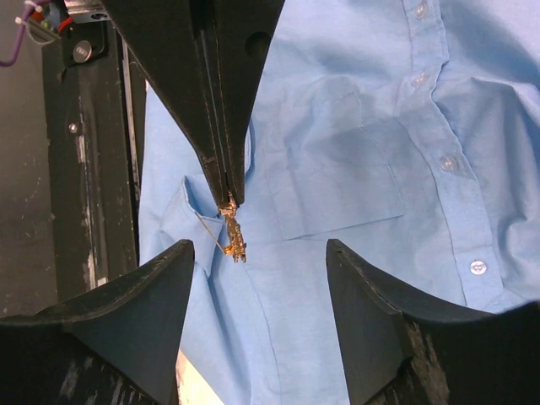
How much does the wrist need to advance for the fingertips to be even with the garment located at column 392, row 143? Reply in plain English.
Looks like 12.7 cm.

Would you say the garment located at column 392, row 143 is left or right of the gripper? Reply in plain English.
From what I can see, right.

